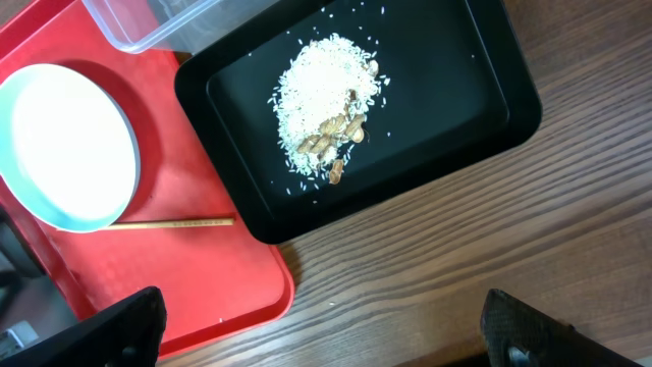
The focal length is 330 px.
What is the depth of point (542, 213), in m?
0.303
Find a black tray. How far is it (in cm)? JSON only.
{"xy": [460, 113], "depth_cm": 29.3}
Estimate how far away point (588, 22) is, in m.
0.261
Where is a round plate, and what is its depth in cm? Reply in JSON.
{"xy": [68, 146], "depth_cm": 37.2}
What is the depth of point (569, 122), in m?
0.281
